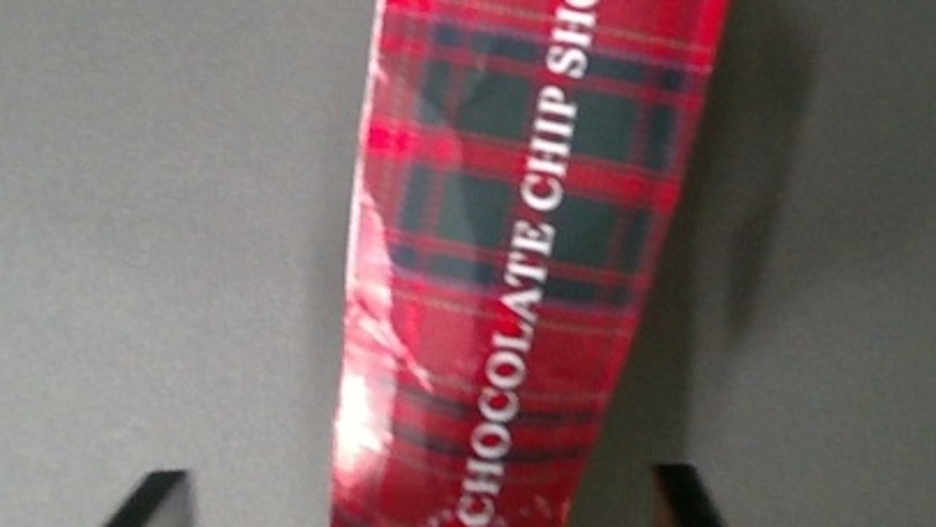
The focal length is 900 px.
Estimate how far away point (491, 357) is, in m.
0.103
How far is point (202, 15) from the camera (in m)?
0.180
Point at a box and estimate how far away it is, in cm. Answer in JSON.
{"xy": [532, 271], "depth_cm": 10.3}
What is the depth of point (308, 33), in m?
0.180
